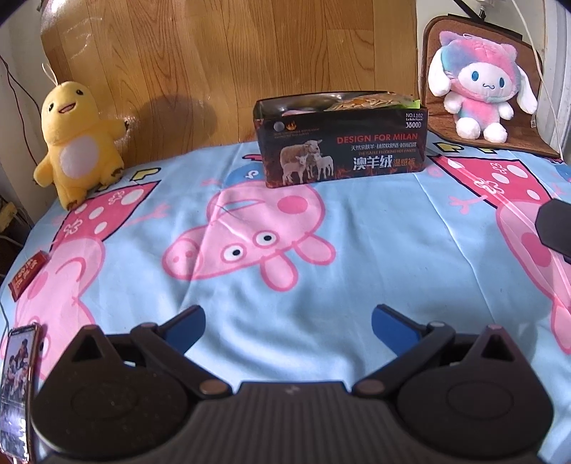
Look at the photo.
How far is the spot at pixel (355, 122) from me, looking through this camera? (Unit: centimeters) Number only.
25
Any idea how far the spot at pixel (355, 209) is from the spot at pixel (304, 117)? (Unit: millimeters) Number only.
105
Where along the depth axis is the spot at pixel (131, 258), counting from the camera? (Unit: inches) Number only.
9
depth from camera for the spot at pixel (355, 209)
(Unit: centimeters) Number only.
25
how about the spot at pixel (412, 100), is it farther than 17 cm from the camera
yes
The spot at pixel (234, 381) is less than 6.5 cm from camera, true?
no
